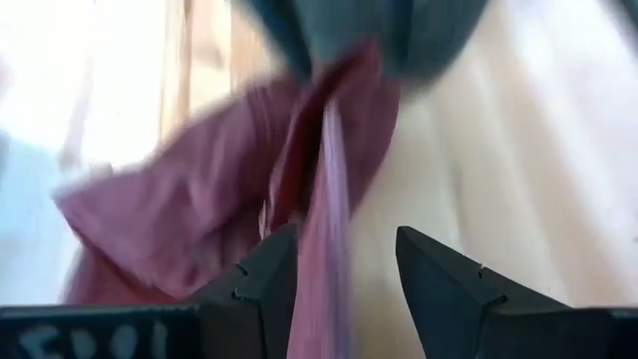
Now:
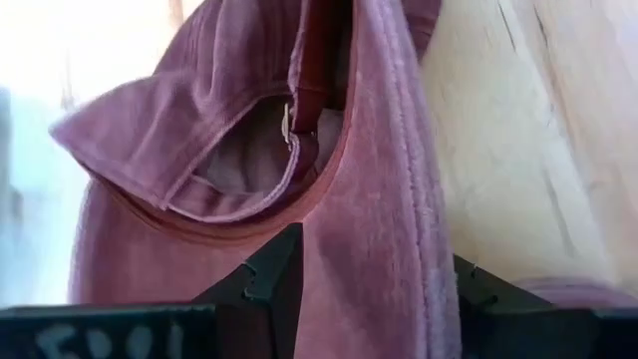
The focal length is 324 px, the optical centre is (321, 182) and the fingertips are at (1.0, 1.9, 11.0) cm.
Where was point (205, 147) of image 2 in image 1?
[195, 235]
